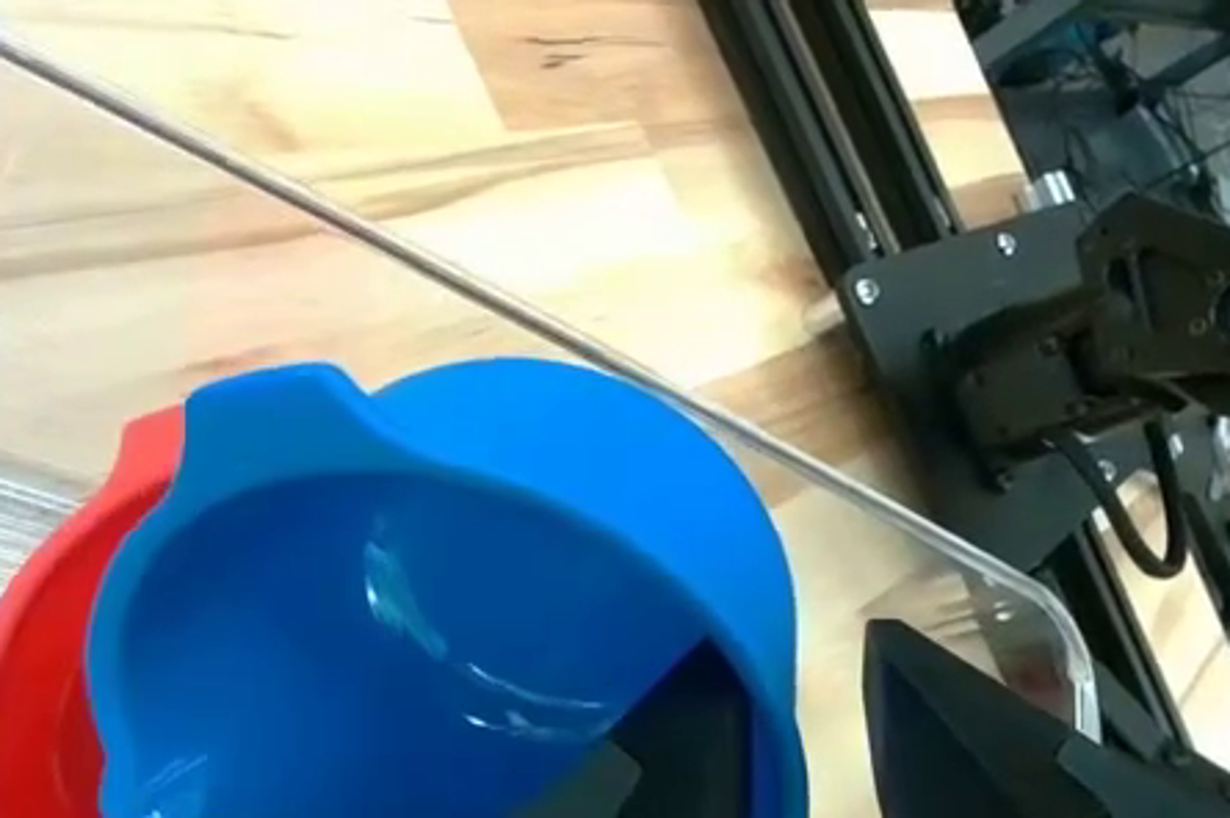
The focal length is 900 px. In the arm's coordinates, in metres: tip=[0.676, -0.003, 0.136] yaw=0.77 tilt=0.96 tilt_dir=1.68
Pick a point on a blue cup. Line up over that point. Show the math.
Blue cup: at (427, 623)
Going straight down, the gripper lands at: (401, 742)
Error right in the image ≈ -0.029 m (as if seen from straight overhead; perspective puts the point's pixel right of the landing spot)
Error up in the image ≈ 0.009 m
Image right, in the arm's axes = (cos(yaw), sin(yaw)) = (cos(0.77), sin(0.77)) = (0.718, 0.696)
Image up, in the arm's axes = (-sin(yaw), cos(yaw)) = (-0.696, 0.718)
Move = error right × image right + error up × image up = -0.029 × (0.718, 0.696) + 0.009 × (-0.696, 0.718) = (-0.027, -0.014) m
Goal = tip + move = (0.676, -0.003) + (-0.027, -0.014) = (0.649, -0.017) m
Distance to move = √((-0.027)² + (-0.014)²) = 0.030 m
Lined up to begin with (within 0.02 m)? 0.030 ≥ 0.02, so no
